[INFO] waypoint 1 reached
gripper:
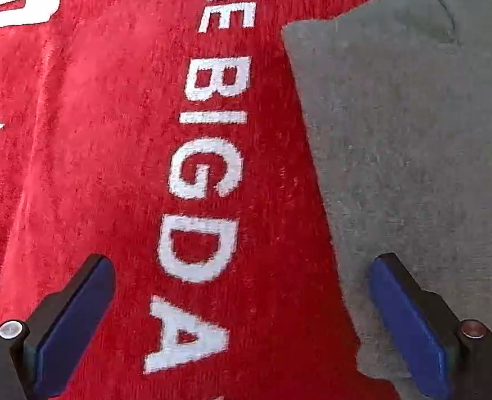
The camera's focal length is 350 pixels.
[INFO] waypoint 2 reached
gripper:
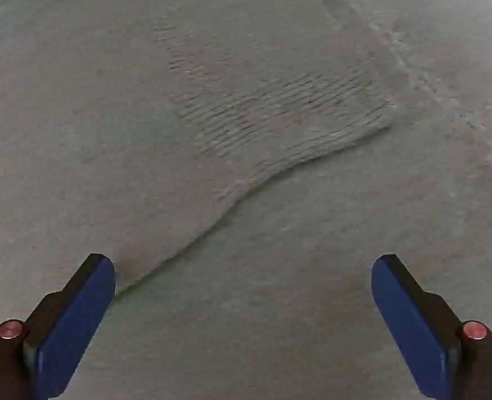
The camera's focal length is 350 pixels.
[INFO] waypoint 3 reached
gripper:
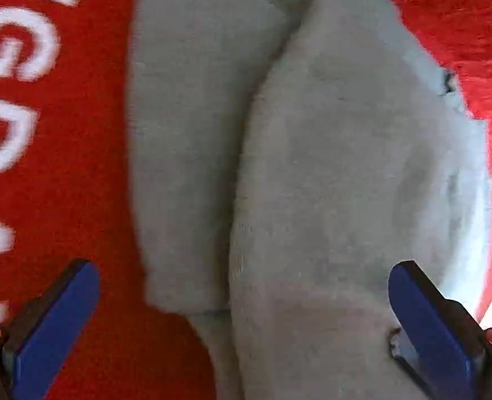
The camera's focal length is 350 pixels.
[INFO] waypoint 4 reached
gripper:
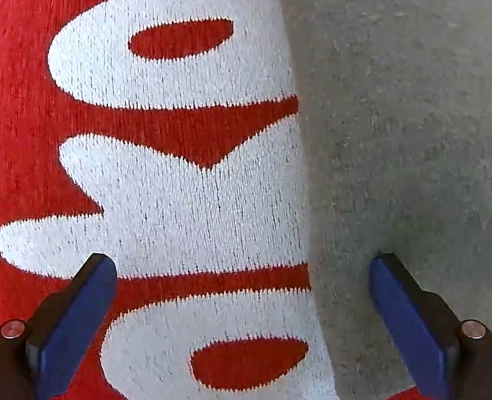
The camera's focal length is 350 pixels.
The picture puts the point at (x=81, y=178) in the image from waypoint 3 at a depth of 4.7 in.
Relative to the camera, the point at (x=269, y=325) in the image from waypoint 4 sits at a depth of 5.2 in.
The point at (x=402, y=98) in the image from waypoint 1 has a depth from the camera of 5.6 in.
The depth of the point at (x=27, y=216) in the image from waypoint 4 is 5.1 in.
